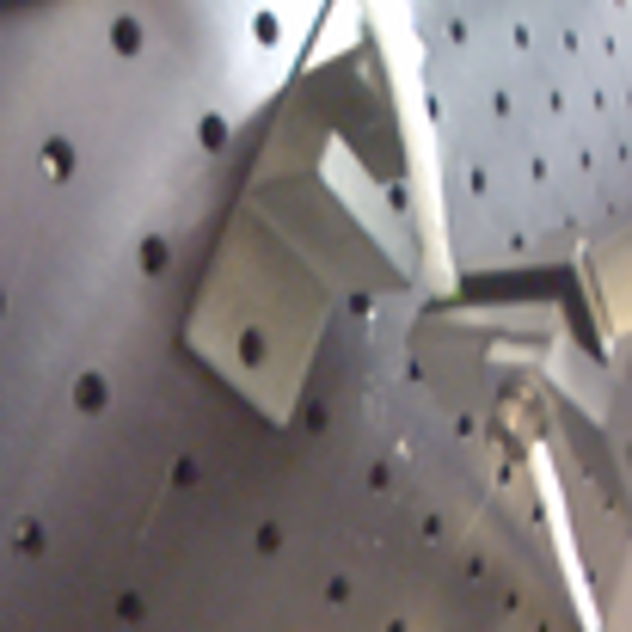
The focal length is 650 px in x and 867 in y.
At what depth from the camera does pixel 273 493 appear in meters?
0.149

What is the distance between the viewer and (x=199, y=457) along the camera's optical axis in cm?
13.8

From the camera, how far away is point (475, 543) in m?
0.194

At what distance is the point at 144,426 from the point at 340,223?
5.1cm

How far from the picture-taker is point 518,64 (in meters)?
0.206

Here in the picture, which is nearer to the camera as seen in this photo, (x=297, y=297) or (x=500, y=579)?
(x=297, y=297)

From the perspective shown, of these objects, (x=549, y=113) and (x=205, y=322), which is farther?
(x=549, y=113)

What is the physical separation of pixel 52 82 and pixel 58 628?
8.3 centimetres

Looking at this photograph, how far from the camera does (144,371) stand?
13.0 cm

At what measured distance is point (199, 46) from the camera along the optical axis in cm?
13.6

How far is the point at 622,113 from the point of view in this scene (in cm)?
25.3

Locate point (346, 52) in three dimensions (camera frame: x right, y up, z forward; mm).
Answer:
(7, 42, 133)

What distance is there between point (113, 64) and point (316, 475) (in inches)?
3.40

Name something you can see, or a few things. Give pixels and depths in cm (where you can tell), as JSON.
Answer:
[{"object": "cable", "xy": [414, 162]}, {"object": "clip", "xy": [291, 260], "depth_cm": 14.8}]

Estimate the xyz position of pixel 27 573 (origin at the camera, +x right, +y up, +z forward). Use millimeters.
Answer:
(-57, -38, 115)

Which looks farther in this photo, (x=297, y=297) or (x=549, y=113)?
(x=549, y=113)

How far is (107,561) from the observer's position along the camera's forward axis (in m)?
0.125

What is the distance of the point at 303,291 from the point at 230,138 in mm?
32
